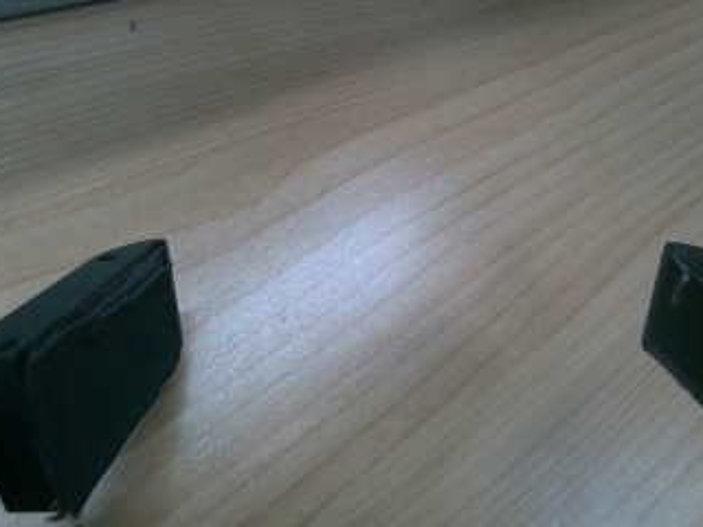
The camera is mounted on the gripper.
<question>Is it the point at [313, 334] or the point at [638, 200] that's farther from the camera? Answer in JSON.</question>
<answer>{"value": "point at [638, 200]"}</answer>
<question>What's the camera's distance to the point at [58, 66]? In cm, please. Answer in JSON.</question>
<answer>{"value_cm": 13.2}</answer>
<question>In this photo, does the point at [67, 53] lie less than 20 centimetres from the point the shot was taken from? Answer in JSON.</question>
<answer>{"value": true}</answer>
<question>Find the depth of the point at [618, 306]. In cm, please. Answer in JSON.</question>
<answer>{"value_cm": 13.1}</answer>
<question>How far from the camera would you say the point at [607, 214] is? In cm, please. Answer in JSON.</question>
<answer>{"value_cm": 14.5}</answer>
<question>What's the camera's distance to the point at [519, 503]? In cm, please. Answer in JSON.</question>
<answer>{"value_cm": 10.3}</answer>
